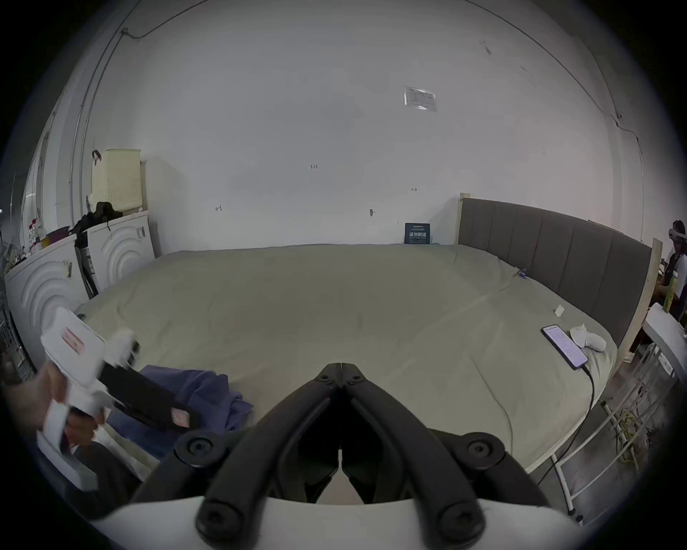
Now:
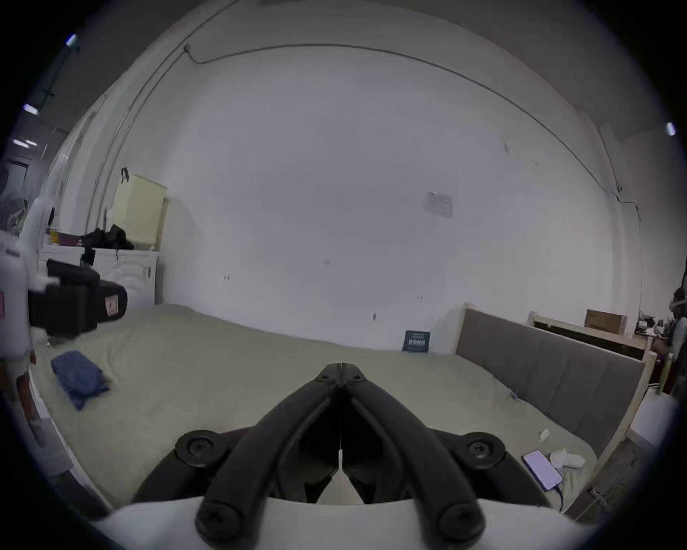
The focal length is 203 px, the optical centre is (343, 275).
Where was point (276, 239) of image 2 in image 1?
[258, 156]
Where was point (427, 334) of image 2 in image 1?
[427, 226]
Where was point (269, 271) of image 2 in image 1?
[258, 188]
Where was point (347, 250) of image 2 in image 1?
[332, 151]
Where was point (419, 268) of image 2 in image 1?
[409, 160]
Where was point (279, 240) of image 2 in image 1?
[262, 156]
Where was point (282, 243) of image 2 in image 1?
[266, 159]
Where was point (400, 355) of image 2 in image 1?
[402, 249]
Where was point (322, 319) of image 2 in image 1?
[319, 223]
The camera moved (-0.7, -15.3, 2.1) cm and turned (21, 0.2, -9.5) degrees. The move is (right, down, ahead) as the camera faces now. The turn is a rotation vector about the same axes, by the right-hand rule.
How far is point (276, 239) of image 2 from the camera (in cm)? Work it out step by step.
Same point in image 1: (258, 156)
Lens distortion: too large to triangulate
Estimated depth ≈ 120.8 cm
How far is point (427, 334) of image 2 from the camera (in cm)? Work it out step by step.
Same point in image 1: (427, 226)
Lens distortion: too large to triangulate
Estimated depth ≈ 124.8 cm
